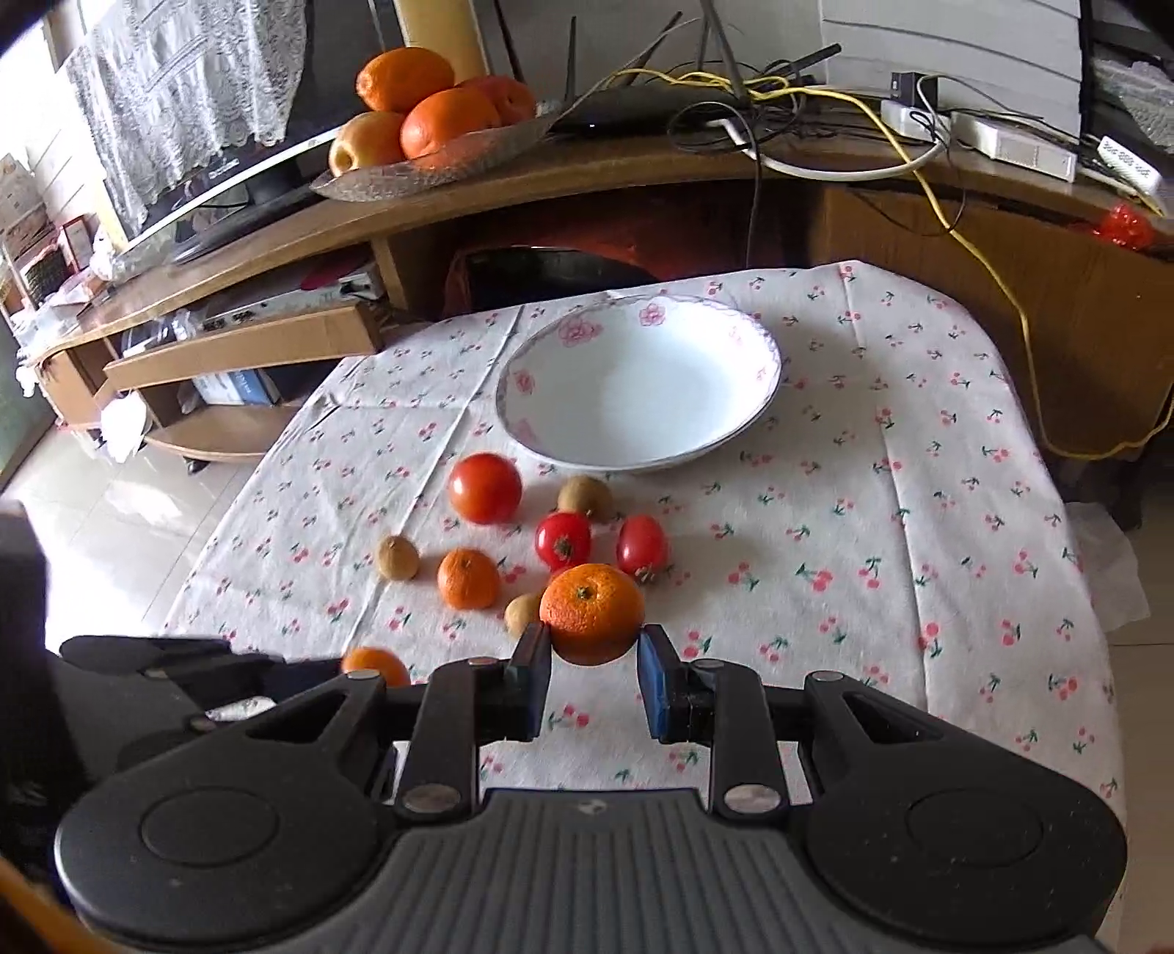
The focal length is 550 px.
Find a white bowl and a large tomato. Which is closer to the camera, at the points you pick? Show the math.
White bowl: pixel (629, 382), depth: about 37.5 cm
Large tomato: pixel (483, 481), depth: about 29.7 cm
Depths: 29.7 < 37.5
Answer: large tomato
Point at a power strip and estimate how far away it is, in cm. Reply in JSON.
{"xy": [980, 130], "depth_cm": 34.6}
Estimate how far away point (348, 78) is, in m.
0.487
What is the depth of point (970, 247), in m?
0.314
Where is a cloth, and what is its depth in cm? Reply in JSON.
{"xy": [882, 531], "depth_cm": 26.0}
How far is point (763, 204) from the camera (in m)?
0.540
